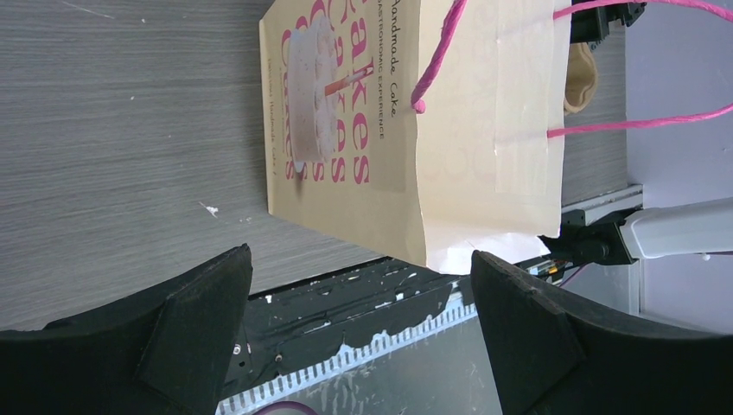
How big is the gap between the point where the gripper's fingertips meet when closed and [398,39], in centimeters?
11.0

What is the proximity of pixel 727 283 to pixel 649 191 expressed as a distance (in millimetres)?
208

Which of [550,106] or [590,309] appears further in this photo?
[550,106]

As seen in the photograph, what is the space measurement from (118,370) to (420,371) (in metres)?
0.525

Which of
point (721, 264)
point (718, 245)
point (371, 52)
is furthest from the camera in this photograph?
point (721, 264)

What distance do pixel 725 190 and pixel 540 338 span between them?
32.55 inches

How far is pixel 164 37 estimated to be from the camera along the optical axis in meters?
0.357

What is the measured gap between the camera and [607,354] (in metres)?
0.065

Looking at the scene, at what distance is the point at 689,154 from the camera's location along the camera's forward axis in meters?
0.691

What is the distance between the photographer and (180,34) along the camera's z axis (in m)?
0.363

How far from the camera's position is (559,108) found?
234 millimetres

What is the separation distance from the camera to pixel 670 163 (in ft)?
2.371

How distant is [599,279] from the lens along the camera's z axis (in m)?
0.734

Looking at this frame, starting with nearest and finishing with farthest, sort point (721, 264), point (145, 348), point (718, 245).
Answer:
point (145, 348), point (718, 245), point (721, 264)

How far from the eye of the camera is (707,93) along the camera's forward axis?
644 millimetres

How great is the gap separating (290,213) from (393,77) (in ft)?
0.658

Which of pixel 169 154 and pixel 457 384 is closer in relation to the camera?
pixel 169 154

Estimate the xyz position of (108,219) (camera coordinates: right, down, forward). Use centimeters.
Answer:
(-24.3, 0.9, 34.9)

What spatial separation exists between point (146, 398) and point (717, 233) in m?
0.549

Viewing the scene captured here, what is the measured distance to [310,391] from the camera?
1.504ft

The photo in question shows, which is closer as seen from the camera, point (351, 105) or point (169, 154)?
point (351, 105)

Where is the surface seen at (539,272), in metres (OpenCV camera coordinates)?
(0.299, 0.108, 0.641)

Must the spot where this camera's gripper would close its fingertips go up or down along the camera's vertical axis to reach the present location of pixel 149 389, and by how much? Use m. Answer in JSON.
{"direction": "down", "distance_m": 0.021}

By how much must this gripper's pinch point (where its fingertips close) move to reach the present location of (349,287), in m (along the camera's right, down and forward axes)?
(-0.019, 0.081, 0.325)

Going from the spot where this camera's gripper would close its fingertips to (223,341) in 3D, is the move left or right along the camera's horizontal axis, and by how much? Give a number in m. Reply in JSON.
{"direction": "left", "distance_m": 0.044}

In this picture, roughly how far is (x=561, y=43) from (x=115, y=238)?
0.402 m

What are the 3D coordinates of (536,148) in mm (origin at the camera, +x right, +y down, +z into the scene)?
(112, -40, 244)
